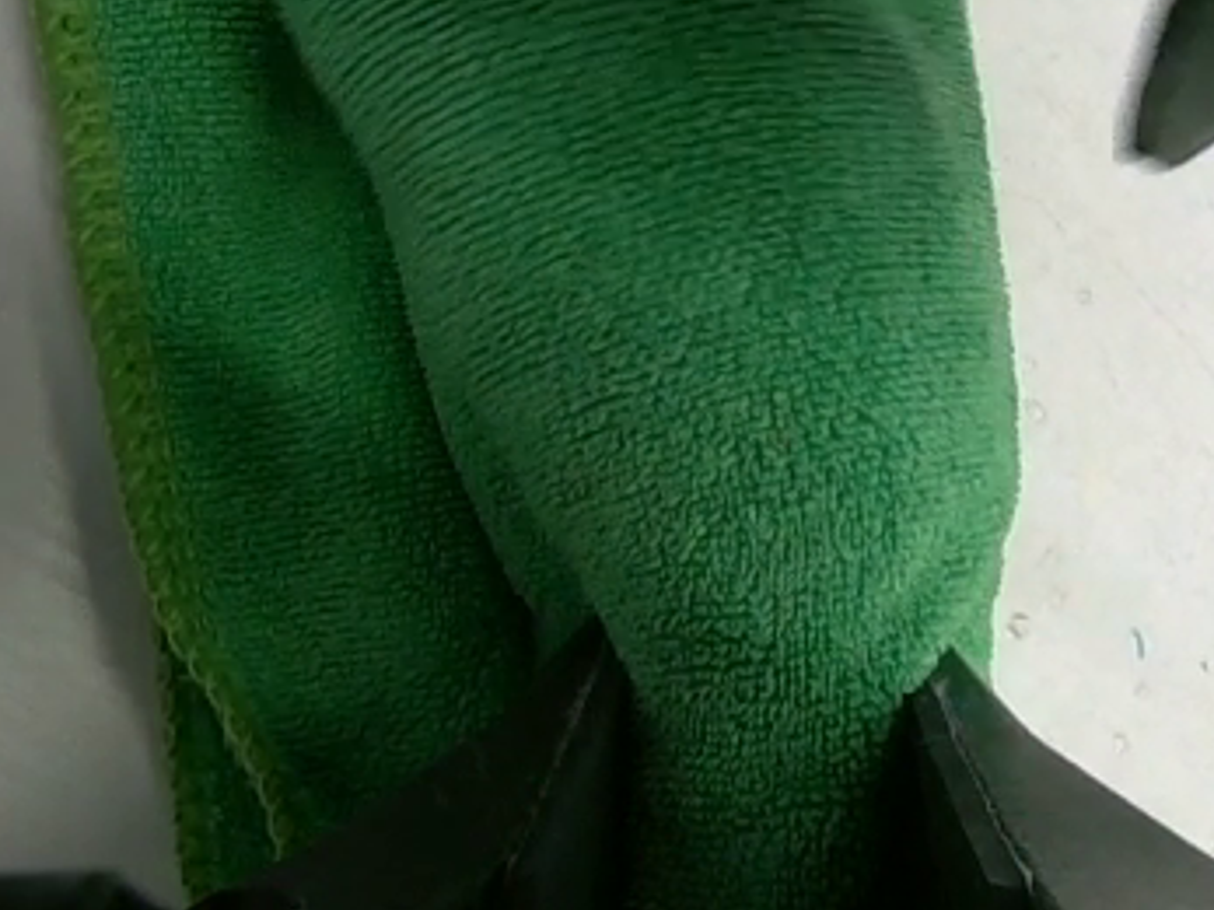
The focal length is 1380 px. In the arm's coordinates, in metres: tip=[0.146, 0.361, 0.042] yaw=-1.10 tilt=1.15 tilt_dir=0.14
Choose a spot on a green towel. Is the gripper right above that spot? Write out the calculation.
Green towel: pixel (533, 239)
Where the gripper would land: (608, 666)
Offset right in the picture ≈ -0.036 m
Offset up in the picture ≈ 0.034 m
Picture right, in the arm's axes = (cos(yaw), sin(yaw)) = (cos(-1.10), sin(-1.10)) = (0.454, -0.891)
Picture up, in the arm's axes = (-sin(yaw), cos(yaw)) = (0.891, 0.454)
Move = offset right × picture right + offset up × picture up = -0.036 × (0.454, -0.891) + 0.034 × (0.891, 0.454) = (0.014, 0.048) m
Goal = tip + move = (0.146, 0.361) + (0.014, 0.048) = (0.160, 0.409) m
Distance to move = √(0.014² + 0.048²) = 0.050 m
Lined up (within 0.02 m)? 0.050 ≥ 0.02, so no
